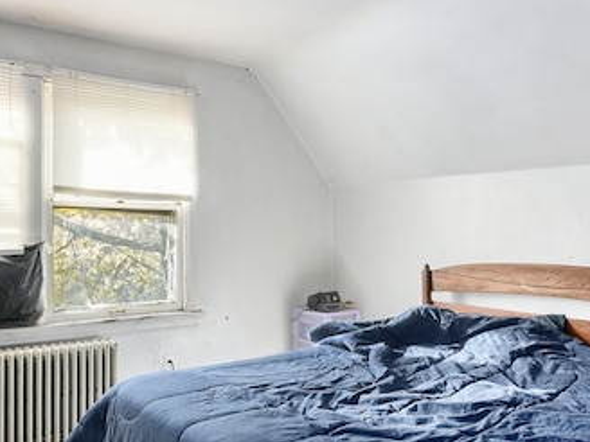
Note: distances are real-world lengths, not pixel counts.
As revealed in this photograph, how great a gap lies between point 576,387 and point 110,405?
178 centimetres

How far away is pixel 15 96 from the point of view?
306cm

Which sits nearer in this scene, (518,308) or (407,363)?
(407,363)

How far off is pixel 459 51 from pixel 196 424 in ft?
7.65

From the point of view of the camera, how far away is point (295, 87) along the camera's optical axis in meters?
3.95

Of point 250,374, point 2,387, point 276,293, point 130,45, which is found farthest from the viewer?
point 276,293

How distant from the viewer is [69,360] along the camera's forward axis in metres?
3.06

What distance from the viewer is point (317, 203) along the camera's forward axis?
4.45 metres

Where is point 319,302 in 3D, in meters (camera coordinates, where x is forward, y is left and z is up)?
(4.10, -0.17, -0.61)

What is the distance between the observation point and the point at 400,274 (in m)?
3.94

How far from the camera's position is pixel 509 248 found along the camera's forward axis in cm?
335

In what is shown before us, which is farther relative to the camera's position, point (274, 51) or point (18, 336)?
point (274, 51)

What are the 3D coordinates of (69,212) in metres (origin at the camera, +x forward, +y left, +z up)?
(3.31, 1.41, 0.05)

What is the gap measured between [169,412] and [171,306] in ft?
6.46

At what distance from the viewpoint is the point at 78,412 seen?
310 cm

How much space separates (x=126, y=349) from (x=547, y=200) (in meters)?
2.64

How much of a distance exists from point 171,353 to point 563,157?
2.62 m

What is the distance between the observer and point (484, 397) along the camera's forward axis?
201cm

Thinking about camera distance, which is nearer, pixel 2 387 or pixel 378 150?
pixel 2 387

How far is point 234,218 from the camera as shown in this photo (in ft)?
12.9

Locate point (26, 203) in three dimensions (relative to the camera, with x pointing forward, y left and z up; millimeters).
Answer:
(3079, 1568, 99)

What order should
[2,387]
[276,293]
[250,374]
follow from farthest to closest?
1. [276,293]
2. [2,387]
3. [250,374]

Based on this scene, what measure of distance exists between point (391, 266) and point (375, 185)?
24.1 inches
